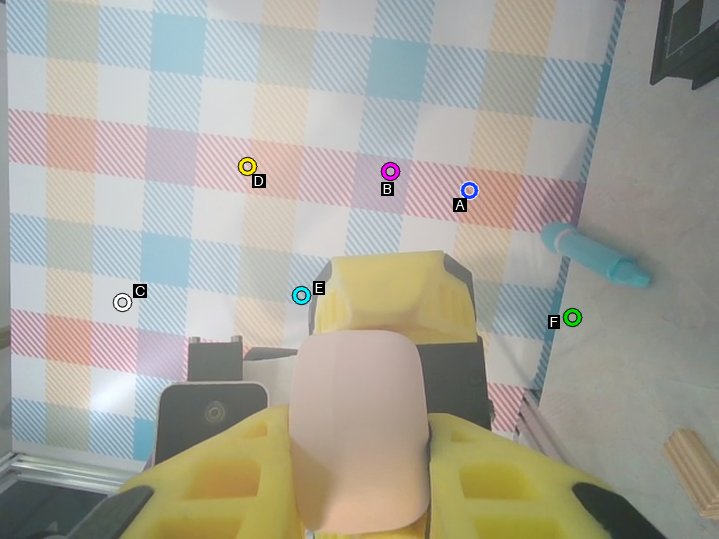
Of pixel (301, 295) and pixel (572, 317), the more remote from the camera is pixel (301, 295).
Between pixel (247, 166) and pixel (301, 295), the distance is 231 mm.
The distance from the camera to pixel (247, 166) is 721 mm.
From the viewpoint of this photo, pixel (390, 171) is 706 mm away.
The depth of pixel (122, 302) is 780 mm.
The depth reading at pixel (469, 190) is 702 mm.
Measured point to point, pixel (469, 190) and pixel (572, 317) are 245 mm apart.
